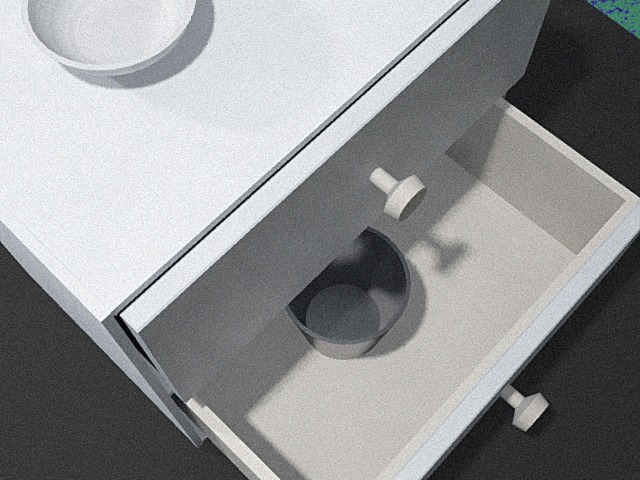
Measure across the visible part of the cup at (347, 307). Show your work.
Real span: about 8.9 cm
Endpoints: (311, 344), (402, 254)
Span in the image = sqrt((402 - 311)^2 + (344 - 254)^2) = 128 px
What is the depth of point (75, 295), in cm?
35.2
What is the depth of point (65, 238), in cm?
36.4
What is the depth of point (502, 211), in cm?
67.5
